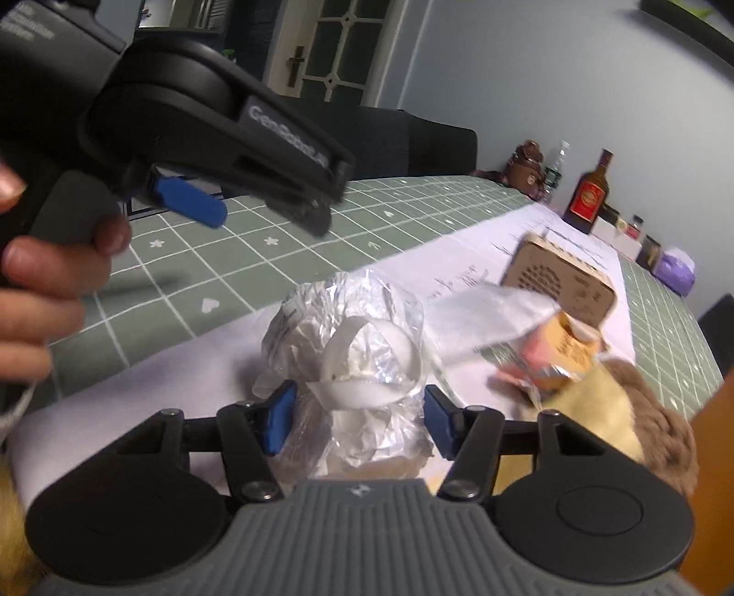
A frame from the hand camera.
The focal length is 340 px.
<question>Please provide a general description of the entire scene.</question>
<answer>The photo shows an indoor table covered with a green checkered cloth and a strip of white material, on which various items are placed, including a crinkled silvery-white wrapped item, a tan perforated object and a dark bottle with a red label. A black gripper with blue pads is in the foreground, and a hand is visible on the left beside another black device. A pale wall and a door with glass panes can be seen in the background.</answer>
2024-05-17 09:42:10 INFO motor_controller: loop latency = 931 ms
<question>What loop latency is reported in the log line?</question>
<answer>931 ms</answer>
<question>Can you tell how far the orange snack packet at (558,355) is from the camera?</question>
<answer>22.0 centimeters.</answer>
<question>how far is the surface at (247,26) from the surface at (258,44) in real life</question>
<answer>20.3 centimeters.</answer>
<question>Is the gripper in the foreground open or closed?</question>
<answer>It is partly open.</answer>
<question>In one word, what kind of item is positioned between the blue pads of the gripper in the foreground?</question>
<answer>Wrapper</answer>
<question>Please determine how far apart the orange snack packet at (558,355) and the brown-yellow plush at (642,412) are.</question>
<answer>8.6 centimeters.</answer>
